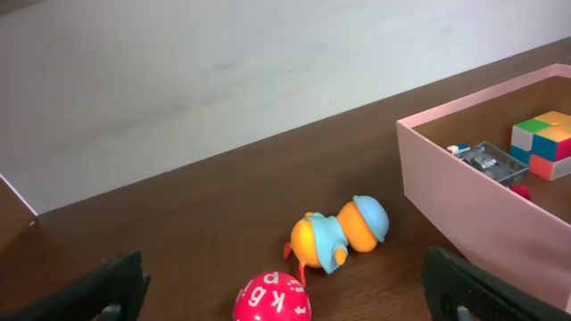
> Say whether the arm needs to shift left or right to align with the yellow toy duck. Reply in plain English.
For alignment with the yellow toy duck, the direction of travel is right.
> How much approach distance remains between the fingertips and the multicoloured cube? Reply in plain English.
Along the gripper's pointing direction, the multicoloured cube lies ahead of the fingertips by 21.0 centimetres.
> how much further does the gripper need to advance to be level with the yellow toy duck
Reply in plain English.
The forward distance from the fingertips along the gripper's axis to the yellow toy duck is 15.4 centimetres.
